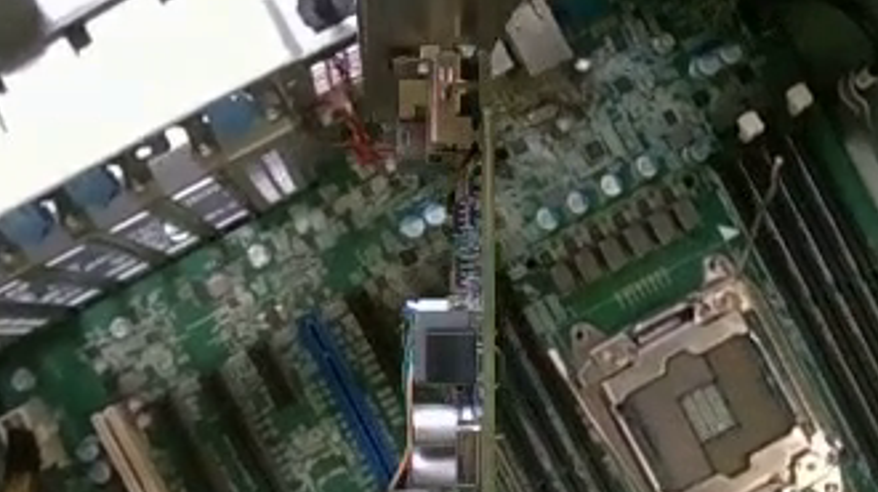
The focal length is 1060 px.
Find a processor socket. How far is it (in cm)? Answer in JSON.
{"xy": [695, 400], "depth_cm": 38.8}
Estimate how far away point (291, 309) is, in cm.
39.1
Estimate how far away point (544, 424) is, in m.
0.387
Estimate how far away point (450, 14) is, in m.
0.150
